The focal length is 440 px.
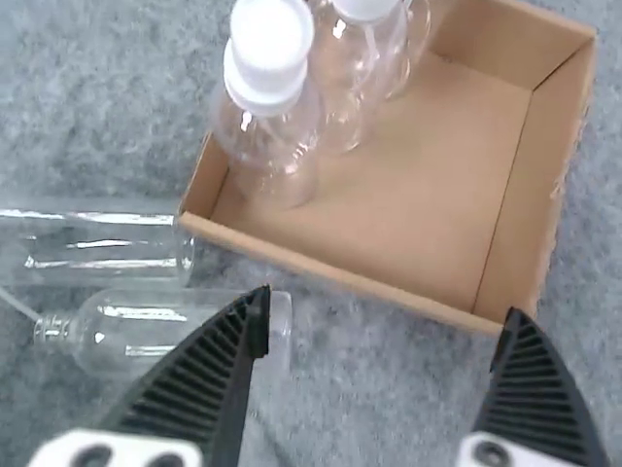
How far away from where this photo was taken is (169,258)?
8.98 inches

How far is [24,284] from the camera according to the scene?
22.0 centimetres

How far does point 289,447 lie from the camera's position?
221 millimetres

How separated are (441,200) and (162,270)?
15.8cm

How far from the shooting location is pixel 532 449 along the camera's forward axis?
0.251 feet

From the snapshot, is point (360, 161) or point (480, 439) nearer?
point (480, 439)

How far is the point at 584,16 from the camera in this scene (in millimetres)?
286

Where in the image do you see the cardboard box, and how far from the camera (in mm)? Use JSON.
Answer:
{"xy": [437, 194], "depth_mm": 252}

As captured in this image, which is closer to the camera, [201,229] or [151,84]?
[201,229]

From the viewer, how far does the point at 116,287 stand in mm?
223

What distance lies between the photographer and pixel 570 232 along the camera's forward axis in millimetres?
255

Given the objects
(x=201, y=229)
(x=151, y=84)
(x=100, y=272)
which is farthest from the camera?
(x=151, y=84)

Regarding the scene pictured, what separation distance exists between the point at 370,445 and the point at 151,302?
0.440ft

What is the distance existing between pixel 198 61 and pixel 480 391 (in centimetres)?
24.2

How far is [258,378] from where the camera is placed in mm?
225

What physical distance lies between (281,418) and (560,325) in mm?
161

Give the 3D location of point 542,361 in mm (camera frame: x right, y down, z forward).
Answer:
(49, 28, 98)

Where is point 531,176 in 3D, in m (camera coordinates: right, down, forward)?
(0.111, -0.031, 0.234)
